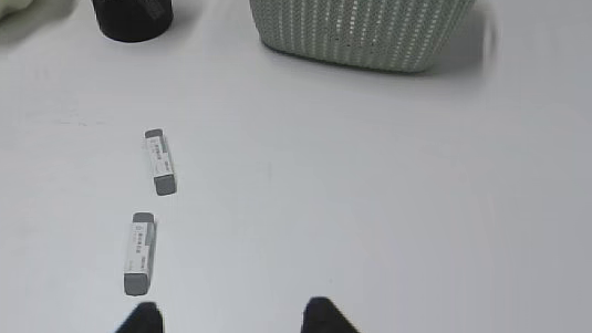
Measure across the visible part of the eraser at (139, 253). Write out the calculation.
Physical size: about 1.8 cm
Edge pixels: (127, 253), (153, 255)
Size in the image = sqrt((153 - 127)^2 + (255 - 253)^2) = 26 px
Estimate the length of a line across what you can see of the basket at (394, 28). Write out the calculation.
Physical size: about 16.7 cm
Edge pixels: (257, 28), (456, 28)
Size in the image = 456 - 257 = 199 px
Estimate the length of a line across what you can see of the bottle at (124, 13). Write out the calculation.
Physical size: about 6.9 cm
Edge pixels: (96, 13), (172, 13)
Size in the image = 172 - 96 = 76 px
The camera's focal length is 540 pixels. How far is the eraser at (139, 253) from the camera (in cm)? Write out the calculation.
Distance from the camera = focal length * physical size / size in the image = 540 * 1.8 / 26 = 37.4 cm
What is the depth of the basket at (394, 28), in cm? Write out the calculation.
Distance from the camera = focal length * physical size / size in the image = 540 * 16.7 / 199 = 45.3 cm
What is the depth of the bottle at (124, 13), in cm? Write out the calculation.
Distance from the camera = focal length * physical size / size in the image = 540 * 6.9 / 76 = 49.0 cm
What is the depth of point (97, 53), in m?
0.51
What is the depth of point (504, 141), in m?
0.43
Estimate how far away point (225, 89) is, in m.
0.48
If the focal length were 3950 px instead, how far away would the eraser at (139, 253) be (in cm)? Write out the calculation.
Distance from the camera = focal length * physical size / size in the image = 3950 * 1.8 / 26 = 273.5 cm
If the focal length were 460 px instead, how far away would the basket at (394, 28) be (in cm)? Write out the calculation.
Distance from the camera = focal length * physical size / size in the image = 460 * 16.7 / 199 = 38.6 cm
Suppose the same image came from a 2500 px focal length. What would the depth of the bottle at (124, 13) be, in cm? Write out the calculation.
Distance from the camera = focal length * physical size / size in the image = 2500 * 6.9 / 76 = 227.0 cm
